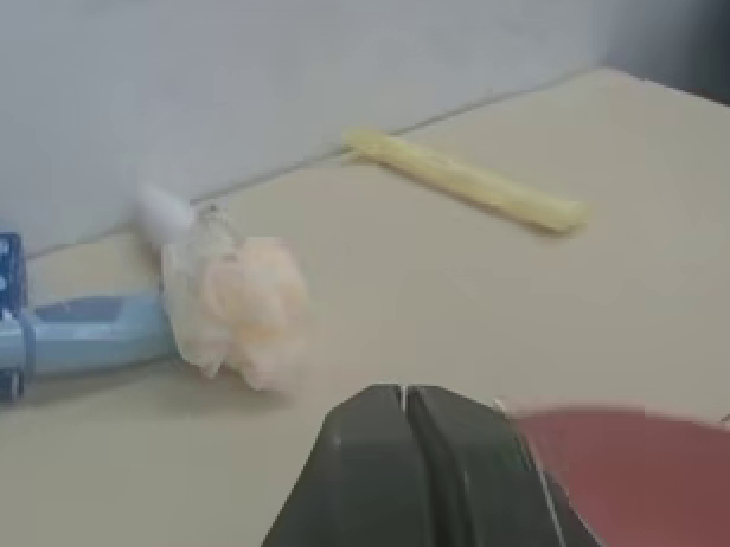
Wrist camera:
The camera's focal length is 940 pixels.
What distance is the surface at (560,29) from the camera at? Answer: It's about 83.5cm away.
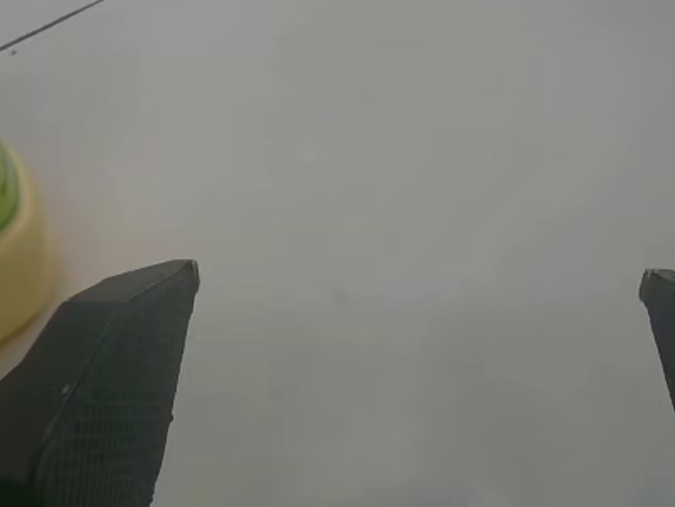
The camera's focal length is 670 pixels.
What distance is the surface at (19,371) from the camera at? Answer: It's about 6.8cm away.
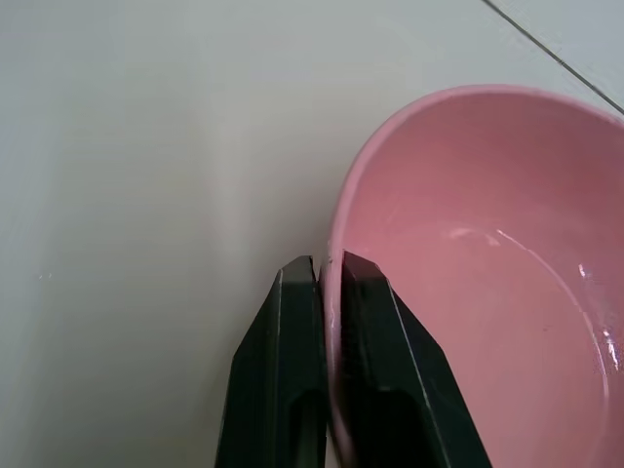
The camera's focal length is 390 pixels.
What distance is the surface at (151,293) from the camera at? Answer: It's about 13.1cm away.
